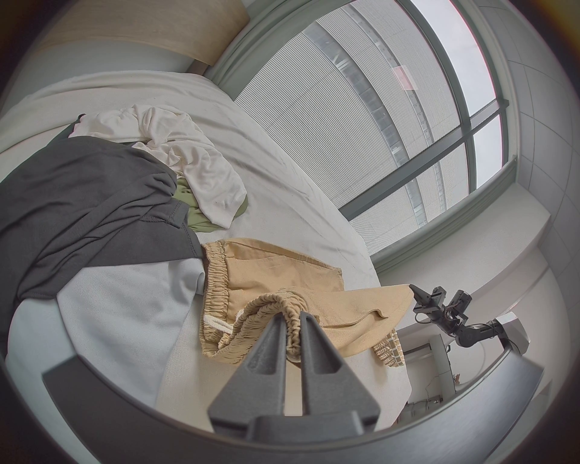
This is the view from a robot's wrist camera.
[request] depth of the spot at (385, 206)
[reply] The range from the camera to the spot at (385, 206) is 1.37 m.
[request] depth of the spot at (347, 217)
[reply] The range from the camera to the spot at (347, 217) is 1.44 m.
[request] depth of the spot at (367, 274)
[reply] The range from the camera to the spot at (367, 274) is 0.94 m.
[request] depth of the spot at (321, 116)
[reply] The range from the camera to the spot at (321, 116) is 0.96 m.
